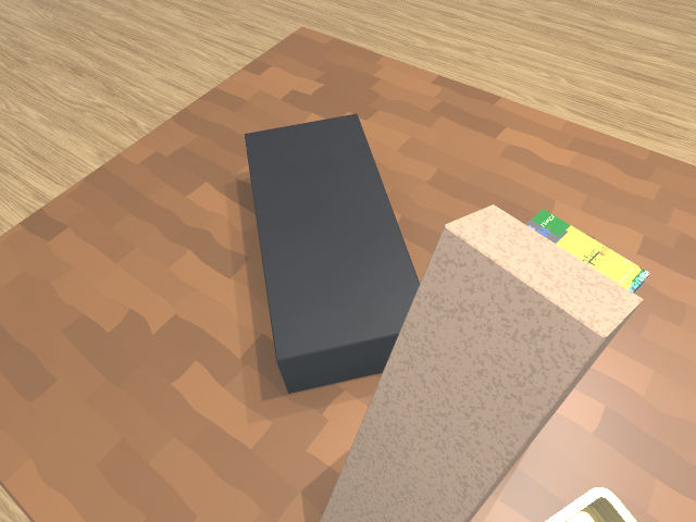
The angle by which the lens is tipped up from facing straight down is 37°.
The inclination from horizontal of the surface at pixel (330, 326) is 0°.
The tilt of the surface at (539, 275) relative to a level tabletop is 23°.
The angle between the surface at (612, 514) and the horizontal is 89°.
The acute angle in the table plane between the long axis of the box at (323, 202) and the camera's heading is 8°.
